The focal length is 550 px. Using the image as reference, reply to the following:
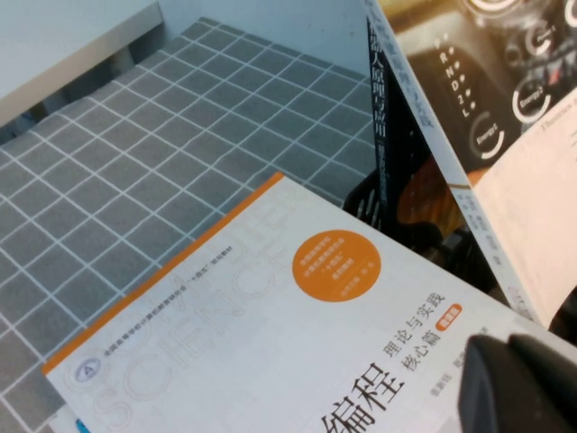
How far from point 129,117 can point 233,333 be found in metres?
0.371

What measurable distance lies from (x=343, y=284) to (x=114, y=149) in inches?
13.70

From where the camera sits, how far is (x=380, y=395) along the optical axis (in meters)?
0.264

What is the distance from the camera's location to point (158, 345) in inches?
11.67

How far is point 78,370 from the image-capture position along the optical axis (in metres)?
0.292

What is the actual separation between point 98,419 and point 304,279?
0.422 feet

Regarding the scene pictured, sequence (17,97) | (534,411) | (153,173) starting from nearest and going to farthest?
(534,411) → (153,173) → (17,97)

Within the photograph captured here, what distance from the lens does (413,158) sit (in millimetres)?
384

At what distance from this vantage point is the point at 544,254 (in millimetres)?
275

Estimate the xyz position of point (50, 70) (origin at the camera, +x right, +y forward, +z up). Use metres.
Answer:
(-0.278, 0.647, 0.185)

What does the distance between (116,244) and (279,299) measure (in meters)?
0.230

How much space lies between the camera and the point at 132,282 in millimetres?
452

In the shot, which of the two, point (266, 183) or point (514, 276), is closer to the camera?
point (514, 276)

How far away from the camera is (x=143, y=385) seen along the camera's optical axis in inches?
11.12

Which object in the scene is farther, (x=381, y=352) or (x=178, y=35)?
(x=178, y=35)

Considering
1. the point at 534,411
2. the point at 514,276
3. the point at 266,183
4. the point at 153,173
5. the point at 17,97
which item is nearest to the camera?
the point at 534,411

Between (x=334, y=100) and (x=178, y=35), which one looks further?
(x=178, y=35)

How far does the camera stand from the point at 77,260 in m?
0.476

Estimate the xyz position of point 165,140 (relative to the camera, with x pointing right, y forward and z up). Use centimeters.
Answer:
(-12.5, 56.4, 9.1)

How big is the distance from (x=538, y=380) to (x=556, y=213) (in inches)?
8.19

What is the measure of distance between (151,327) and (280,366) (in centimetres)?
7.8

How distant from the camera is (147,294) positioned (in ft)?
1.043

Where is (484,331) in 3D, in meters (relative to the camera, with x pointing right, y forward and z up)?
(0.100, 0.278, -0.052)
